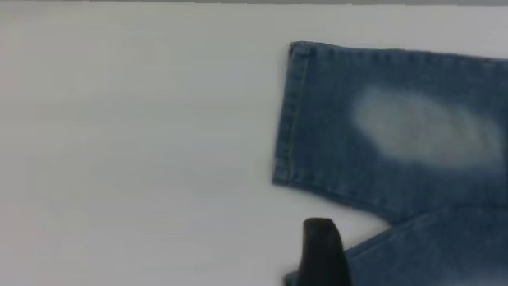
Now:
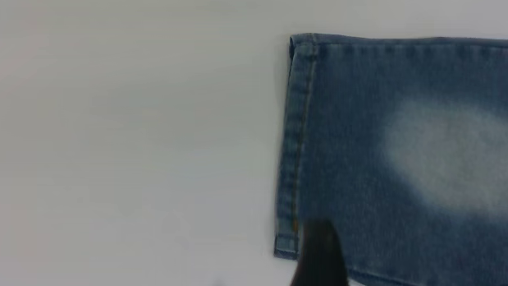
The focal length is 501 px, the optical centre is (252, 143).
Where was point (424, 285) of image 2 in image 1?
[377, 203]
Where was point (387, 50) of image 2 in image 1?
[358, 54]
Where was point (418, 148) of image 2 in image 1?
[378, 118]
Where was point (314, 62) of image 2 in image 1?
[307, 58]
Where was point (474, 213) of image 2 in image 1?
[416, 161]
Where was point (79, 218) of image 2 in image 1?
[136, 149]
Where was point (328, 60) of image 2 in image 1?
[316, 58]
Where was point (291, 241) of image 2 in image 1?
[285, 171]
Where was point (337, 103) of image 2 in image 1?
[322, 86]
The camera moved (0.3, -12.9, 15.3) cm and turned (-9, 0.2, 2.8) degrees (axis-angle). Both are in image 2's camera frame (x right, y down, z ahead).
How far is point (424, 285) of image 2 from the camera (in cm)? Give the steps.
Same point in image 1: (377, 203)
Lens distortion: small
Without the rotation = (377, 203) rotated by (9, -0.2, -2.8) degrees = (375, 118)
Disparity in y = 118 - 285 = -167 px
Pixels from centre = 118 - 143 = -25 px
Depth = (focal length × move down - pixels from centre × move ahead) / disparity = (501 × (-12.9) - (-25) × 15.3) / (-167) = (-6462.9 - (-382.5)) / (-167) = -6080.4 / (-167) = 36.4 cm
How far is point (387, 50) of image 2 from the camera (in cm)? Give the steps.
Same point in image 1: (358, 54)
Lens distortion: small
Without the rotation = (358, 54) rotated by (9, -0.2, -2.8) degrees = (354, -35)
Disparity in y = -35 - 50 = -85 px
Pixels from centre = -35 - 143 = -178 px
Depth = (focal length × move down - pixels from centre × move ahead) / disparity = (501 × (-12.9) - (-178) × 15.3) / (-85) = (-6462.9 - (-2723.4)) / (-85) = -3739.5 / (-85) = 44.0 cm
